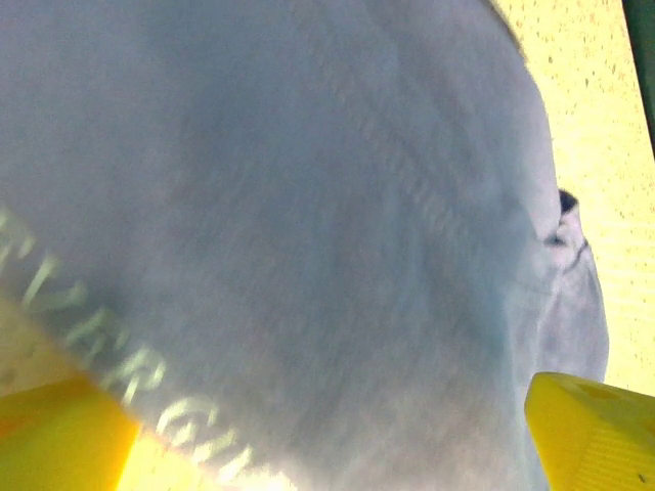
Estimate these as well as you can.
how far away is the spot at pixel <552, 100> from the camera in this shot
20.3cm

distance camera the spot at pixel <197, 454>
8.0cm

The spot at pixel <171, 248> is less than 10cm from camera, true?
yes

Range to the spot at pixel <79, 117>?
6.1cm

Range to the spot at pixel <535, 56>?
19.3cm

how far away is the spot at pixel <164, 345> from the camera in this shot
7.0cm

